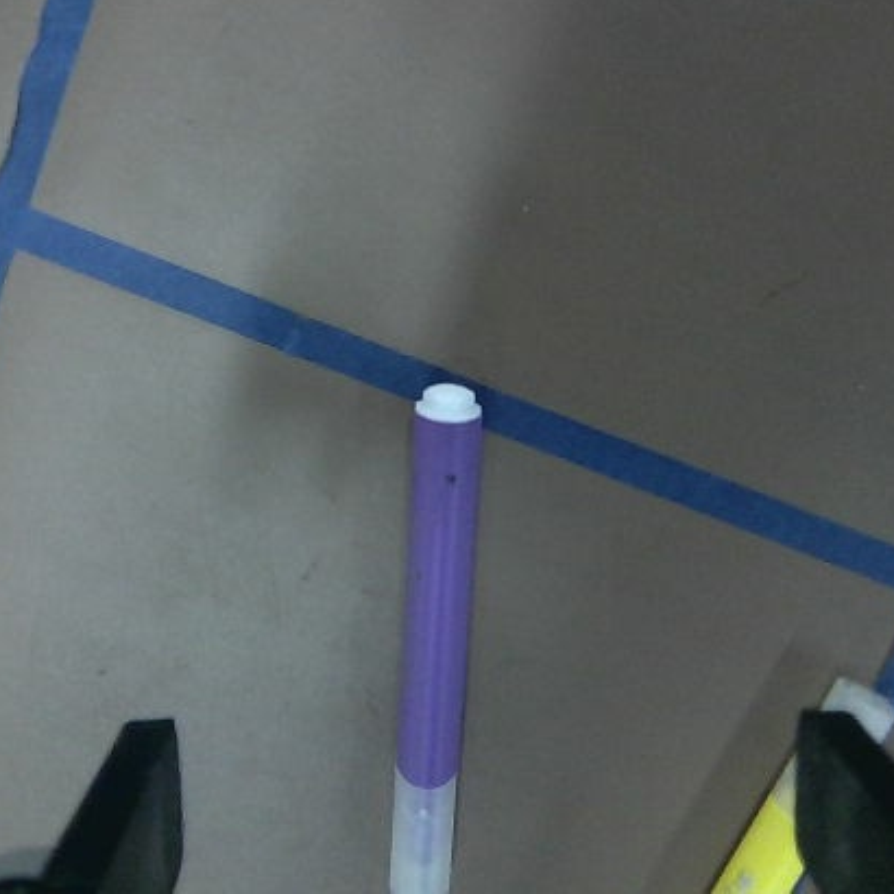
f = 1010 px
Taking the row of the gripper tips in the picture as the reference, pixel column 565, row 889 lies below it.
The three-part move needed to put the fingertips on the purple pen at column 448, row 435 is 0.3 cm left, 3.6 cm up and 7.1 cm forward.
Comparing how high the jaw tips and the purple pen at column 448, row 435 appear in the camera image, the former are lower.
